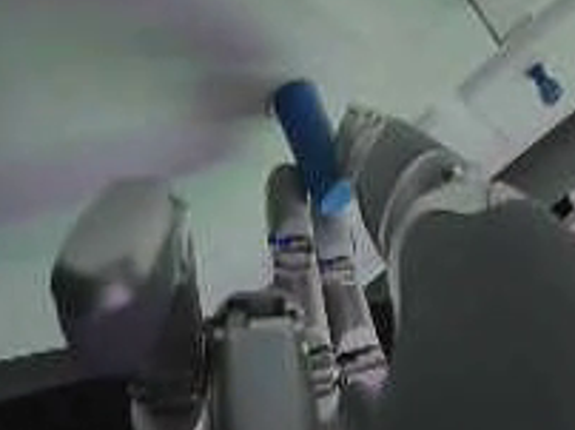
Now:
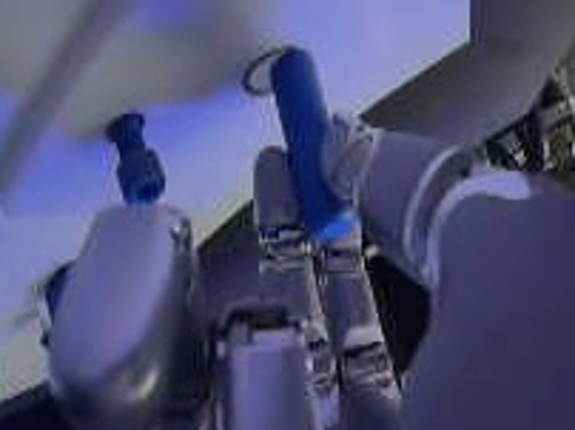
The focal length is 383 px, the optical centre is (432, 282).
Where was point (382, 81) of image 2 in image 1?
out of view
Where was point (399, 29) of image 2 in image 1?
out of view
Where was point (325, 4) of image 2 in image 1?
out of view
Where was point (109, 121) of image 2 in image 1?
[529, 67]
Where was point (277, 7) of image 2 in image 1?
out of view
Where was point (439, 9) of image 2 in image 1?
out of view
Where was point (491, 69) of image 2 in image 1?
out of view
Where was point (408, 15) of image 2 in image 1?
out of view
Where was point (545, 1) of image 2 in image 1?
out of view
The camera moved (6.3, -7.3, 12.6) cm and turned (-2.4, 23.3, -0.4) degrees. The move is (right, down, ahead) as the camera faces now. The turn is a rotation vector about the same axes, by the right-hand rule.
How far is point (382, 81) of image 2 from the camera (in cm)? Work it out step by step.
In image 1: out of view, so can't triangulate
Depth by eye ≈ 19.5 cm
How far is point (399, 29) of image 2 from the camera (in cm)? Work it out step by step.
In image 1: out of view, so can't triangulate
Depth by eye ≈ 15.6 cm
